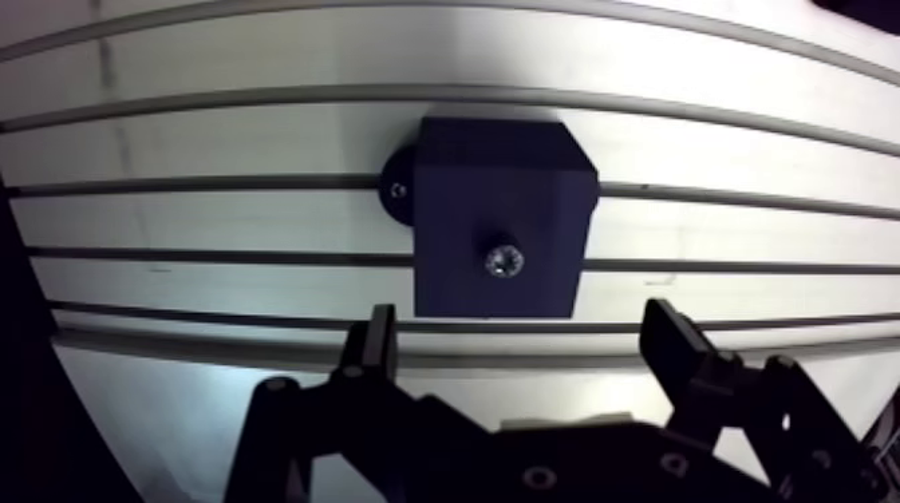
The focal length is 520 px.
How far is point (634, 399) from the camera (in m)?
0.355
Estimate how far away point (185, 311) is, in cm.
33.4
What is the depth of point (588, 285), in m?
0.310
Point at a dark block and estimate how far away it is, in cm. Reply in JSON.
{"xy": [508, 187], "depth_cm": 20.2}
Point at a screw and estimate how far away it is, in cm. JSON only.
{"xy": [504, 261], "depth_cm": 21.3}
